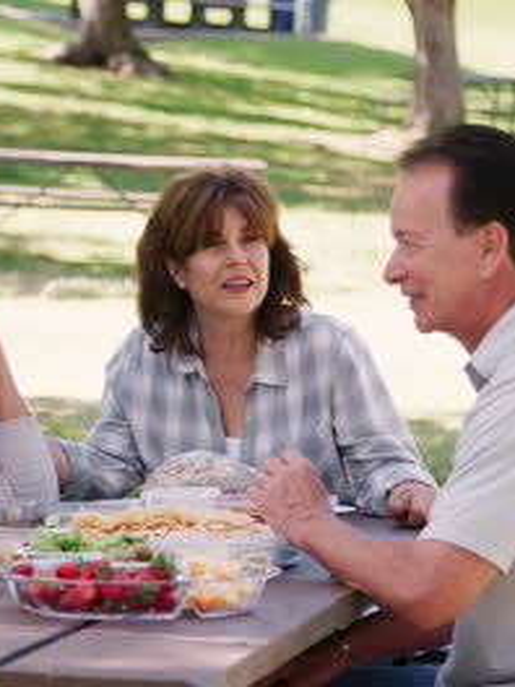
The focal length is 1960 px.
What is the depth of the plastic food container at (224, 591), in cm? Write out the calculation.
Edges: (183, 570), (278, 570)
Actual span ≈ 16.1 cm
Apparent span = 278 − 183 = 95 px
Distance from the camera = focal length × actual span / apparent span = 1960 × 16.1 / 95 = 332.2 cm
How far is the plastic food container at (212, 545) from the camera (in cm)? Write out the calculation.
Edges: (150, 541), (284, 550)
Actual span ≈ 25.0 cm
Apparent span = √((284 − 150)² + (550 − 541)²) = 134 px
Distance from the camera = focal length × actual span / apparent span = 1960 × 25.0 / 134 = 365.7 cm
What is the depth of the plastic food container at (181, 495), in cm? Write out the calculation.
Edges: (139, 497), (221, 497)
Actual span ≈ 17.8 cm
Apparent span = 221 − 139 = 82 px
Distance from the camera = focal length × actual span / apparent span = 1960 × 17.8 / 82 = 425.5 cm
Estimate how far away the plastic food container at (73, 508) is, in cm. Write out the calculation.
Edges: (46, 522), (139, 499)
Actual span ≈ 20.9 cm
Apparent span = √((139 − 46)² + (522 − 499)²) = 96 px
Distance from the camera = focal length × actual span / apparent span = 1960 × 20.9 / 96 = 426.7 cm
